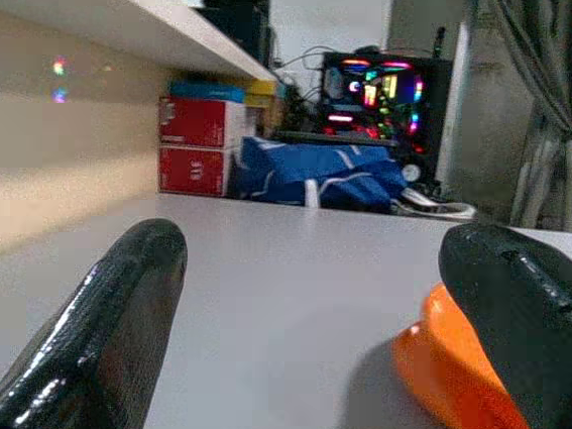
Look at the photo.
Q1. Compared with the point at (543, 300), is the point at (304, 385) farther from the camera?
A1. Yes

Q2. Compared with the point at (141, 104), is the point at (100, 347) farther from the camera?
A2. No

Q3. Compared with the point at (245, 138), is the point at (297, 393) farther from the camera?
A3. No

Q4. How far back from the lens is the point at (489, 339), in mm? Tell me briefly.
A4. The depth of the point at (489, 339) is 86 mm.

